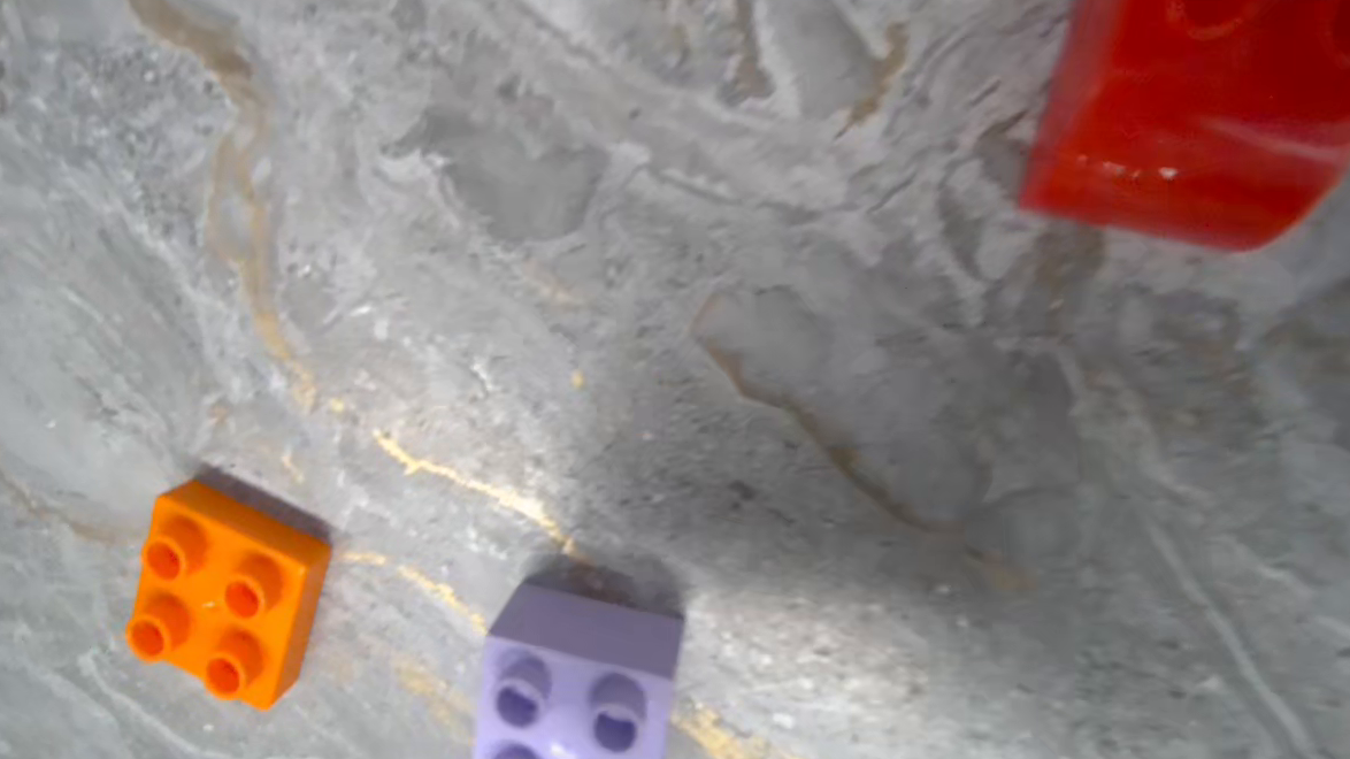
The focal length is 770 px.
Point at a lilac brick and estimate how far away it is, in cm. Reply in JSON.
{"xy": [582, 660], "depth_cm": 12.6}
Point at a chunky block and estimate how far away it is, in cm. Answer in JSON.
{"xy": [229, 589], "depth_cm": 14.2}
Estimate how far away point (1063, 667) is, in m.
0.132
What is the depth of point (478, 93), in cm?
12.8
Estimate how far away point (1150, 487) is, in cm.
12.4
